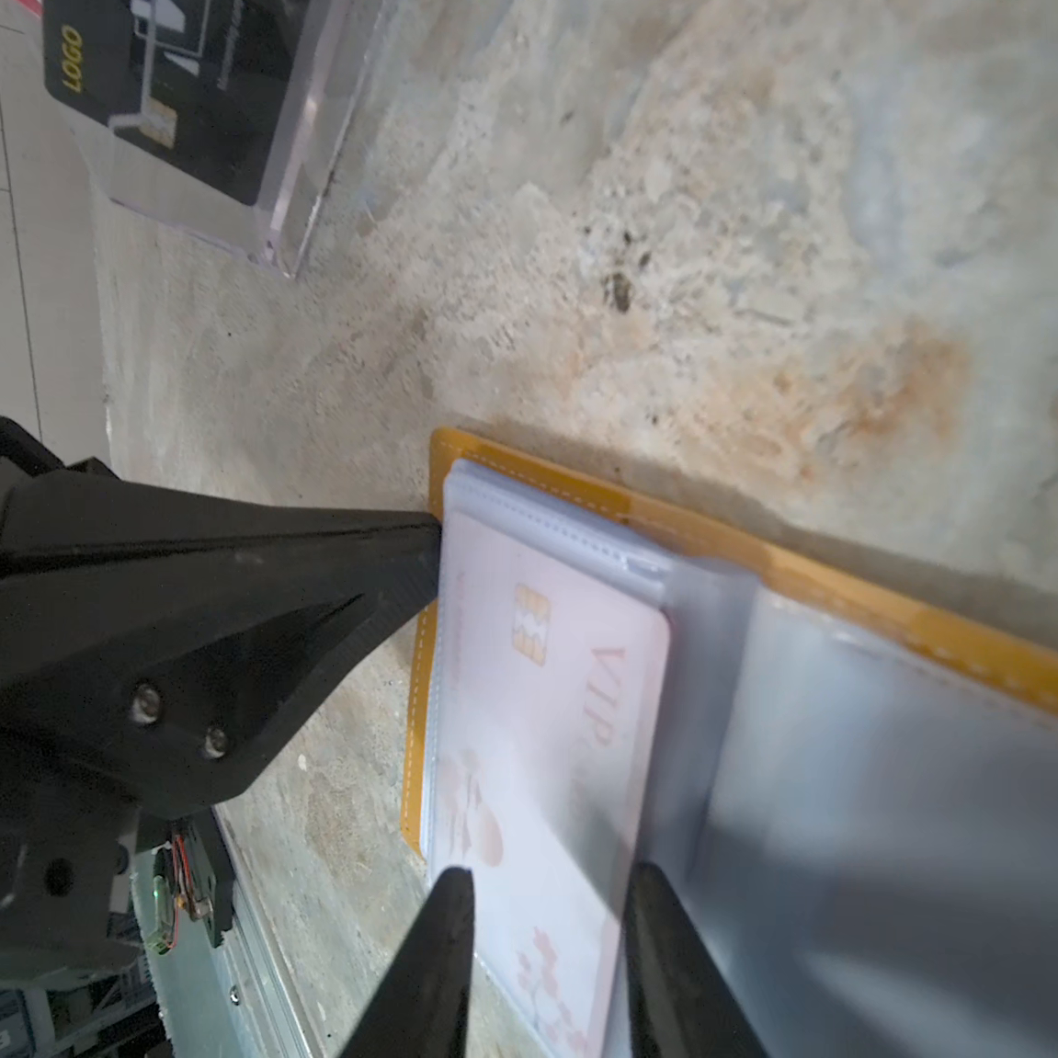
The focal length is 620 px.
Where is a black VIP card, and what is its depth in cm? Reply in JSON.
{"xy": [211, 14], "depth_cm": 14.9}
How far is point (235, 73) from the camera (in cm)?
15.9
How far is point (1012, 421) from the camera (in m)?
0.063
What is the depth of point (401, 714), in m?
0.176
